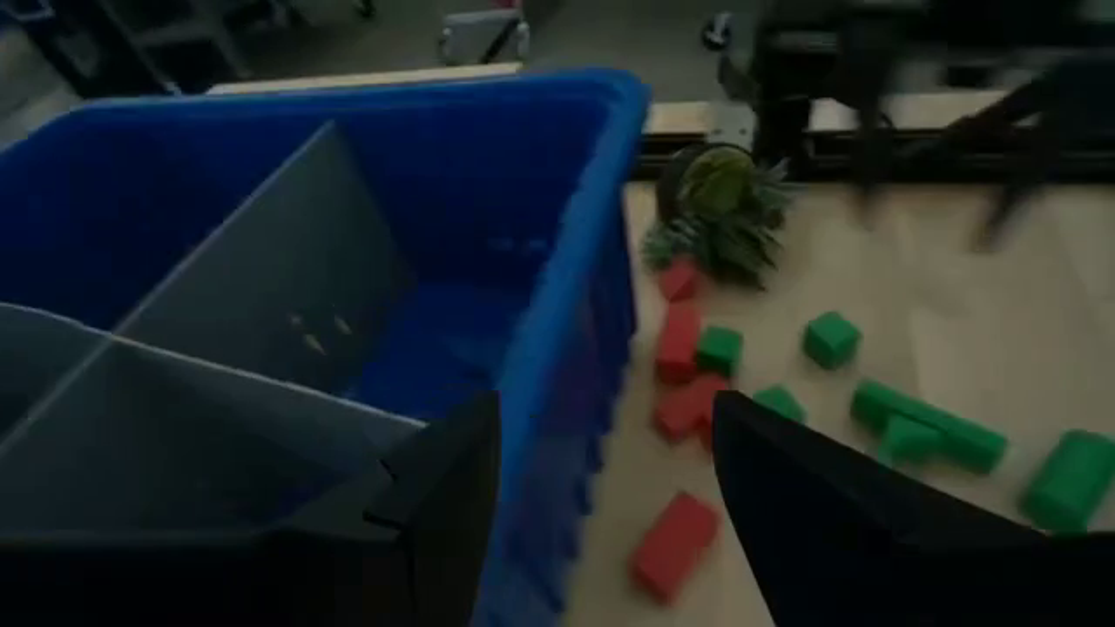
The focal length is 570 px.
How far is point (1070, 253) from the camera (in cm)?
48.1
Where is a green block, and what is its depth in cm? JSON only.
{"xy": [830, 342], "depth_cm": 42.9}
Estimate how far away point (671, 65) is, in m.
2.308
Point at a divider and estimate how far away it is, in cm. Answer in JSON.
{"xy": [272, 303], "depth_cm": 39.9}
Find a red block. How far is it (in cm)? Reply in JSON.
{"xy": [680, 537], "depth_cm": 35.1}
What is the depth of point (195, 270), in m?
0.339
